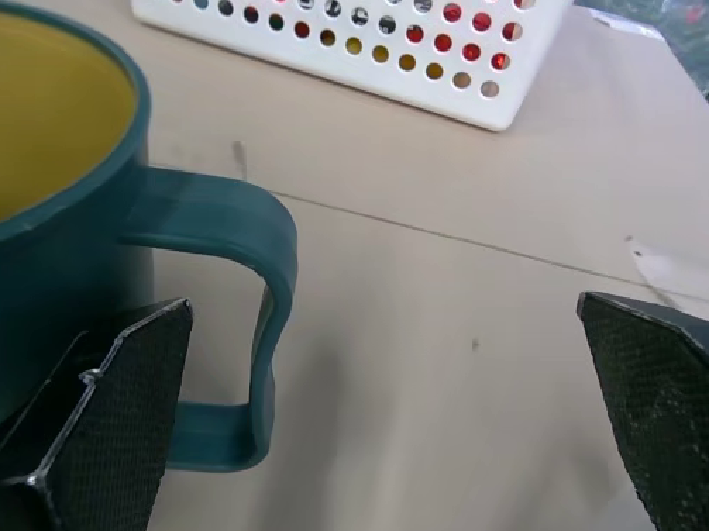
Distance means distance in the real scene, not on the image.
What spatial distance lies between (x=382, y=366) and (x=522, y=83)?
7.20 inches

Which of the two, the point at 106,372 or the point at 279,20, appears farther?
the point at 279,20

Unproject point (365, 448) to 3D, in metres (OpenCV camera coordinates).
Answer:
(0.003, 0.047, 0.143)

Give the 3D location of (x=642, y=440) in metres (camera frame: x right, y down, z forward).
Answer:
(0.042, 0.025, 0.082)

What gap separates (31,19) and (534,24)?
0.228 meters

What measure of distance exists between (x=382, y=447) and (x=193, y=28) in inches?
9.79

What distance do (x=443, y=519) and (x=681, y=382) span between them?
3.09 inches

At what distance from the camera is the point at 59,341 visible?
71 mm

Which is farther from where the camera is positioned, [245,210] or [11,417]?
[245,210]

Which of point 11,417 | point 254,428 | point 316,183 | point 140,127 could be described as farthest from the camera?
point 316,183

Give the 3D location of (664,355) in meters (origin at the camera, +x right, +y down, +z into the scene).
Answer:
(0.042, 0.012, 0.078)

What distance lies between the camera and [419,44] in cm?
27.7

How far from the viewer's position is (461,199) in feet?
0.784

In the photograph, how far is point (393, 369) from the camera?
163mm

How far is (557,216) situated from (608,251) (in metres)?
0.025

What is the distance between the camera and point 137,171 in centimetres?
8.4

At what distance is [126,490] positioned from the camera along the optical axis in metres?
0.069

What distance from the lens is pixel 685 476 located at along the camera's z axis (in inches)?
2.88

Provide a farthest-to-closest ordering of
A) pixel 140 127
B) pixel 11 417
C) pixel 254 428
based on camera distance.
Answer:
pixel 254 428
pixel 140 127
pixel 11 417

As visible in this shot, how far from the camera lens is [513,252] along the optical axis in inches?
8.60

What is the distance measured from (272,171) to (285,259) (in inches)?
5.56

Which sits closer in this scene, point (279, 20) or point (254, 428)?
point (254, 428)

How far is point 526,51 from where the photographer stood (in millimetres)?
268
